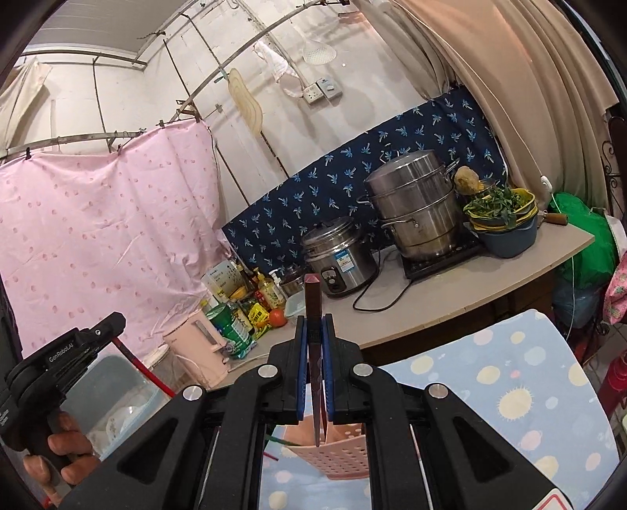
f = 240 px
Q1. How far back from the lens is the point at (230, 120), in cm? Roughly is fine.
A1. 115

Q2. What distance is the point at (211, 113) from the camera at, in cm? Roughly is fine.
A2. 114

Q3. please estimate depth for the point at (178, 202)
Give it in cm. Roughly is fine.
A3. 102

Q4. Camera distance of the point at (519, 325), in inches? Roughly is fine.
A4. 15

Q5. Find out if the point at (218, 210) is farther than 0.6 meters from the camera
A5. Yep

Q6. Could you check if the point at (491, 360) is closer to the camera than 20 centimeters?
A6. Nope

